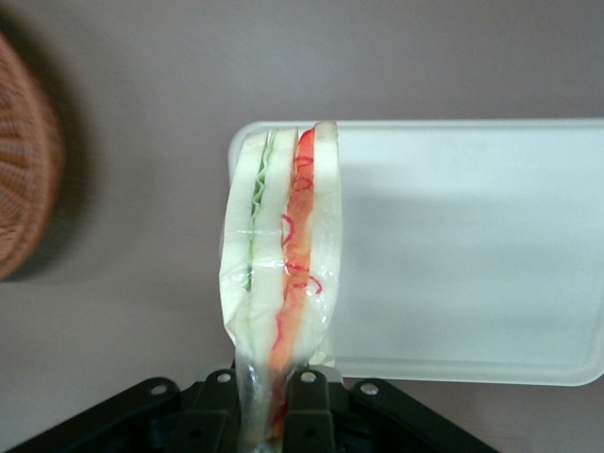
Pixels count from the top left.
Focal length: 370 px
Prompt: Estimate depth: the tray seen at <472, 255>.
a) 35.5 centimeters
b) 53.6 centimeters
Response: a) 35.5 centimeters

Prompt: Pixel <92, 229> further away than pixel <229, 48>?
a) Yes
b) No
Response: a) Yes

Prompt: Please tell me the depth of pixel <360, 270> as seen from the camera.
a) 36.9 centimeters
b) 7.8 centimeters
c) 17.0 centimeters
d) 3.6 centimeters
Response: a) 36.9 centimeters

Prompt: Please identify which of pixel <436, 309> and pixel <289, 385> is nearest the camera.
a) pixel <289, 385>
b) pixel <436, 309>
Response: a) pixel <289, 385>

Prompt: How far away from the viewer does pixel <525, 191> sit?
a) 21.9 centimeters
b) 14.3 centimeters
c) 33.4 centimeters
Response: c) 33.4 centimeters

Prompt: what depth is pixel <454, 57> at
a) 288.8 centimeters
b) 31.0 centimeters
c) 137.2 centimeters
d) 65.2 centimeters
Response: b) 31.0 centimeters

